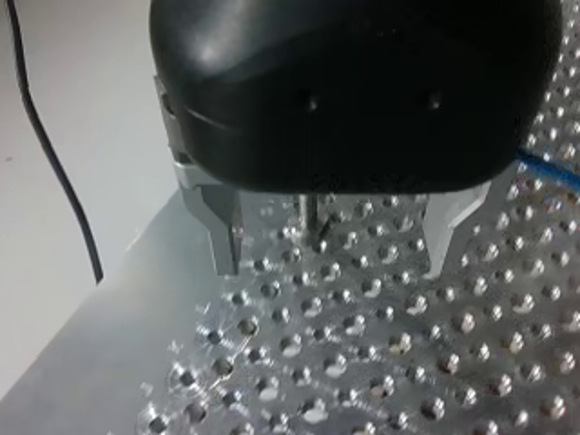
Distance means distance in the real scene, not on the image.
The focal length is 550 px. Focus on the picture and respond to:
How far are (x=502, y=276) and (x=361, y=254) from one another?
63mm

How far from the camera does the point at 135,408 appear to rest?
21.3 centimetres

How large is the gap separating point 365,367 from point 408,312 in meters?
0.032

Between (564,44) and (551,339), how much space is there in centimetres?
21.3

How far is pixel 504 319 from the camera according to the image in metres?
0.229

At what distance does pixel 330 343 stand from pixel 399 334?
0.095 ft

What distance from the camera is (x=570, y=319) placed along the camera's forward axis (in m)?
0.227

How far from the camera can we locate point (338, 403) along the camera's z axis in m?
0.210

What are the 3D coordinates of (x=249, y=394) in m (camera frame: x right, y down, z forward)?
(-0.016, 0.069, 0.214)

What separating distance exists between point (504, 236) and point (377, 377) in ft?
0.308

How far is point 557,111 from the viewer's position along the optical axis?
310 millimetres

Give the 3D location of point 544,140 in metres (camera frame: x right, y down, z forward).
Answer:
(0.135, -0.041, 0.294)

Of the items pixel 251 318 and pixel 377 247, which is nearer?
pixel 251 318

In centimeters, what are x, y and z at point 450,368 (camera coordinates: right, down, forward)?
(6.4, 6.0, 21.7)

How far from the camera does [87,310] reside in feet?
0.792

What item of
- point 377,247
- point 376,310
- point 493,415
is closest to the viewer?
point 493,415

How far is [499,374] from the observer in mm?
214

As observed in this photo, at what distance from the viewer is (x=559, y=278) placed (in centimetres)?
24.0

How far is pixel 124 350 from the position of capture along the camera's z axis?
22.8 cm

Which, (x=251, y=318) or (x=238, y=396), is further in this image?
(x=251, y=318)

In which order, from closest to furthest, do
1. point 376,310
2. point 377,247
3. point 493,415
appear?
1. point 493,415
2. point 376,310
3. point 377,247

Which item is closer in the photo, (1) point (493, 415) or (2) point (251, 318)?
(1) point (493, 415)

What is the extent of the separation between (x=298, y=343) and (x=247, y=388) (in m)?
0.028
